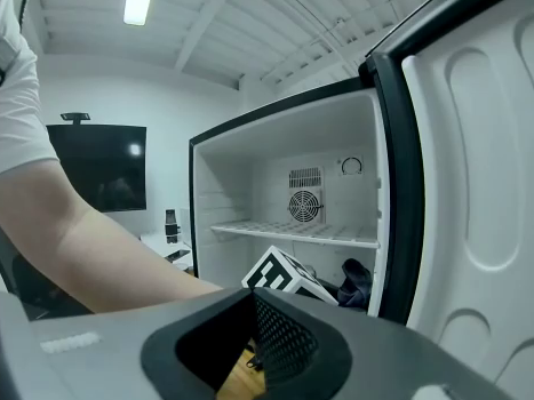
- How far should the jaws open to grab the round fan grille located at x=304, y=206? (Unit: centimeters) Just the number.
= 7.7
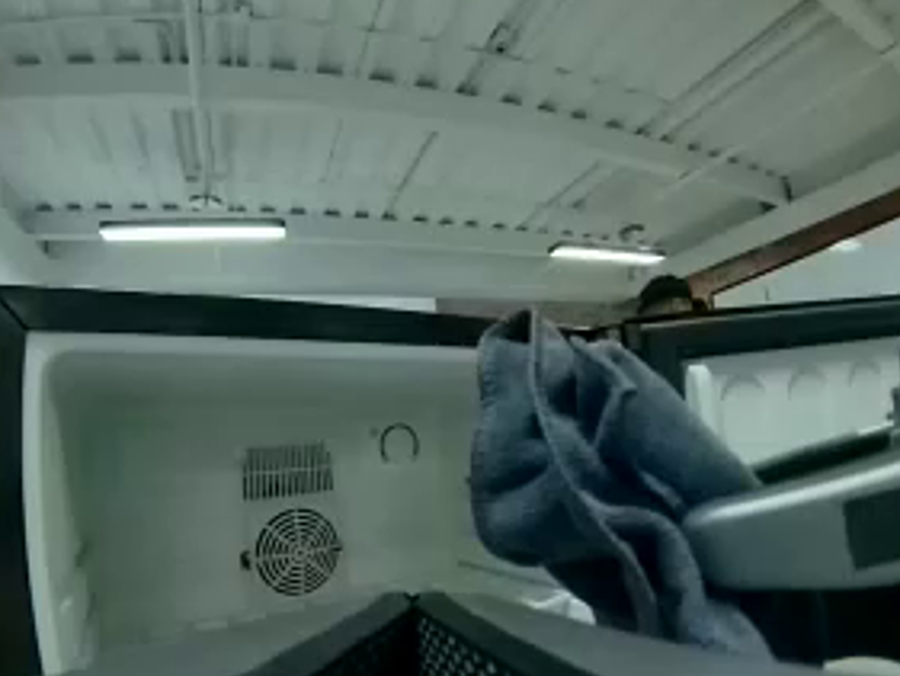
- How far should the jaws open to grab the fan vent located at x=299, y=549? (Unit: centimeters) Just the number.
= 8.3
